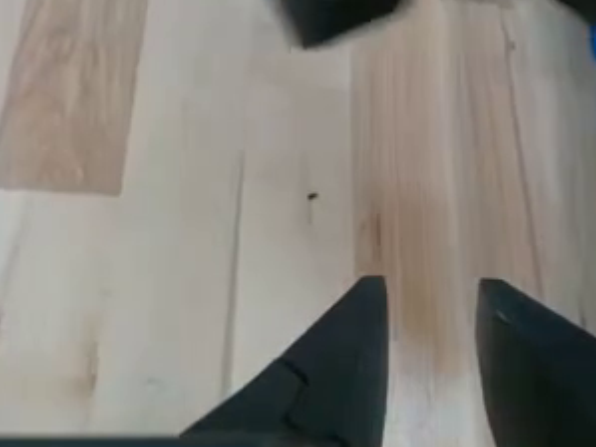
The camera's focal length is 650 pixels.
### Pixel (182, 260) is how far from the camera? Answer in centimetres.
Estimated at 23.6 centimeters.

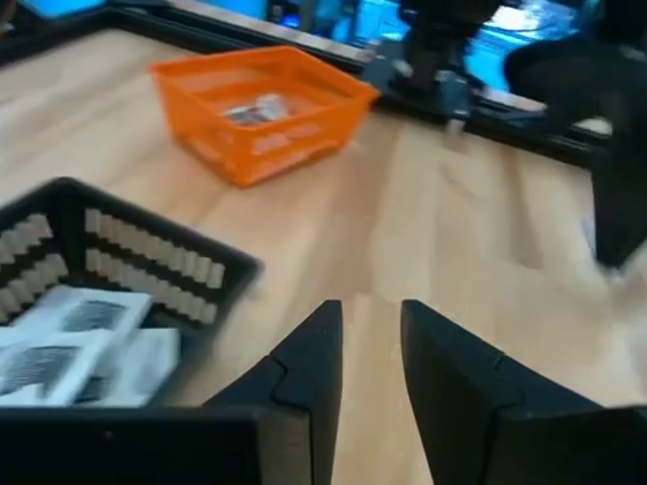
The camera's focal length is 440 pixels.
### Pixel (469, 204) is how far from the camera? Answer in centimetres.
Estimated at 38.4 centimeters.

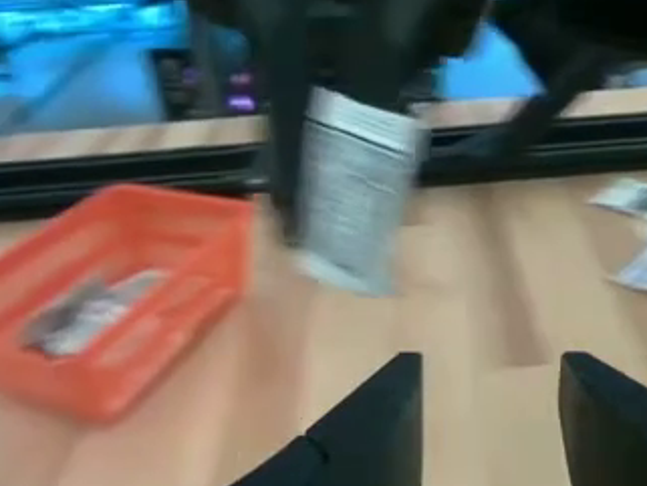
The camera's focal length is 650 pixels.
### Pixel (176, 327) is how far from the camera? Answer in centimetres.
Estimated at 38.8 centimeters.

